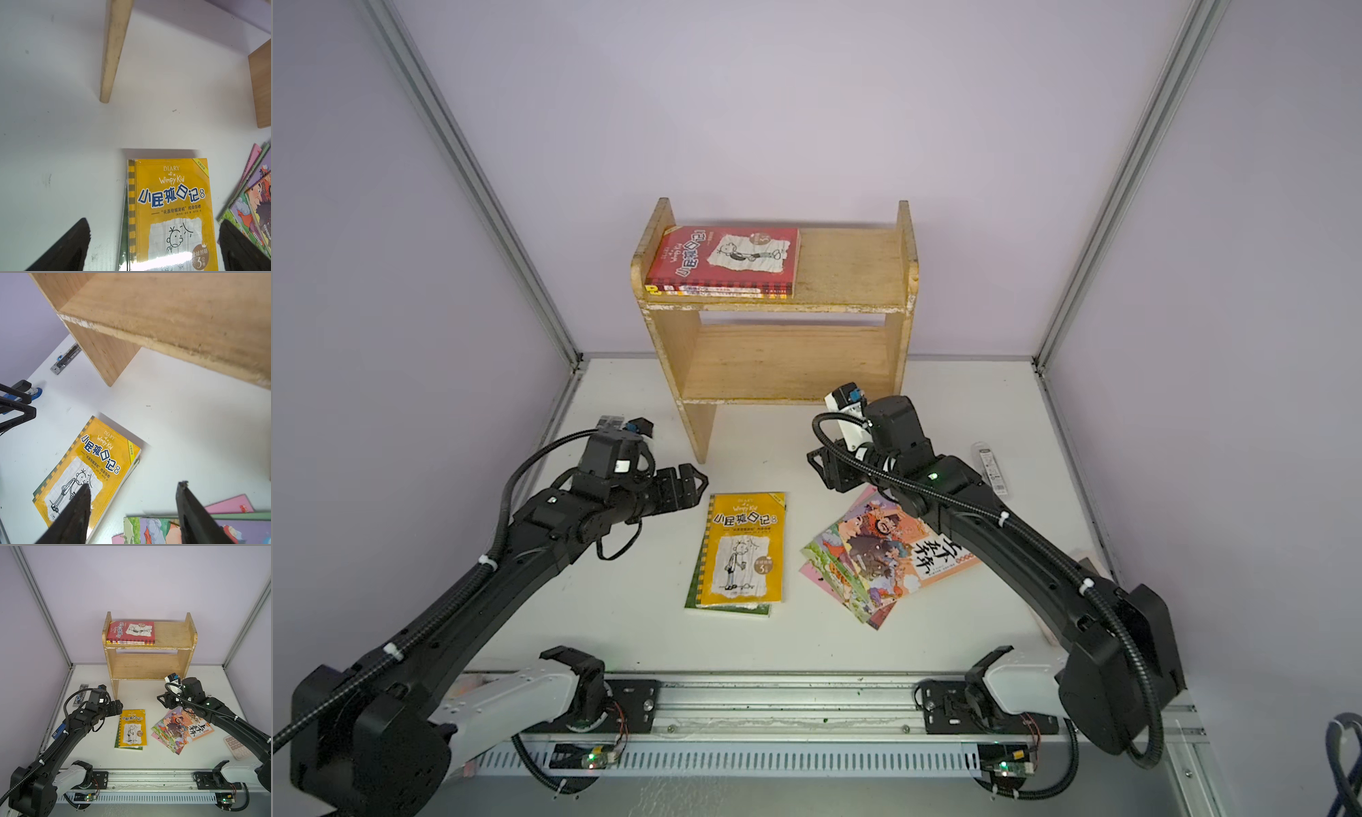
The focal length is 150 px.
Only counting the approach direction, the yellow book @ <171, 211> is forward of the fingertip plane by 3.8 inches.
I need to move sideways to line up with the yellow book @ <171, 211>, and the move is 1.0 inches right.
